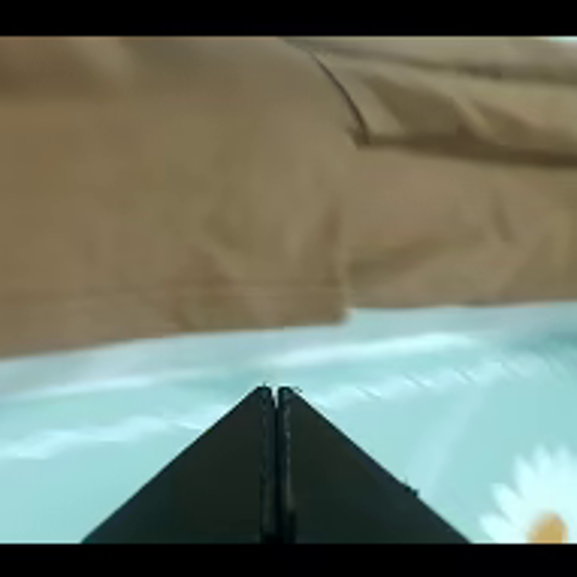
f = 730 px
I'd like to know which is nearer the camera: the spot at pixel column 83, row 219 or the spot at pixel column 354, row 421.

The spot at pixel column 83, row 219

What's the depth of the spot at pixel column 22, row 361 in this frame? Use cm. A rough figure will do. Say it as you would aloud.

Twenty-seven centimetres

Work out how far the spot at pixel column 243, row 119 is from the camera's viewpoint. Use cm. A rough figure will do. Say it as you would aloud.

Thirty-three centimetres

What's the distance from my viewpoint to the spot at pixel column 52, row 152? Use cm. A rough figure will do. Say it as you would aloud.

Twenty-eight centimetres

What's the distance to the spot at pixel column 188, row 185 from the camera position? Use cm. A rough figure will do. Say it as you would aloud.

Thirty-one centimetres

Report the depth value at the spot at pixel column 306, row 140. Use cm. A rough figure will do. Say it as you would aloud.

Thirty-four centimetres

